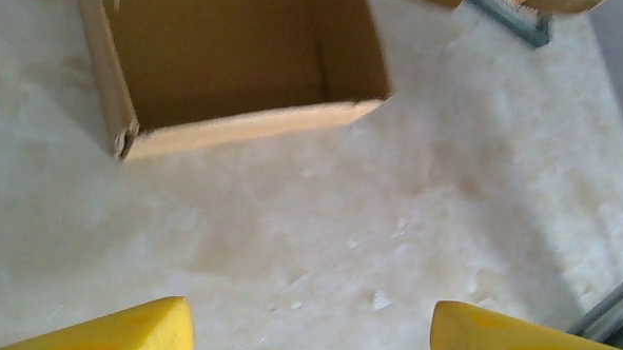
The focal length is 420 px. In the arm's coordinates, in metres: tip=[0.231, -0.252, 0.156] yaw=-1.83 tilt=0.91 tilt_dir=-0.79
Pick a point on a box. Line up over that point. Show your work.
Box: at (230, 22)
Spot straight below the gripper: (161, 305)
Error right in the image ≈ 0.022 m
Error up in the image ≈ 0.169 m
Image right, in the arm's axes = (cos(yaw), sin(yaw)) = (cos(-1.83), sin(-1.83)) = (-0.256, -0.967)
Image up, in the arm's axes = (-sin(yaw), cos(yaw)) = (0.967, -0.256)
Move = error right · image right + error up · image up = 0.022 · (-0.256, -0.967) + 0.169 · (0.967, -0.256) = (0.158, -0.065) m
Target = tip + move = (0.231, -0.252) + (0.158, -0.065) = (0.389, -0.317) m
Distance to move = √(0.158² + (-0.065)²) = 0.171 m
Lined up before moving (within 0.02 m)? 0.171 ≥ 0.02, so no
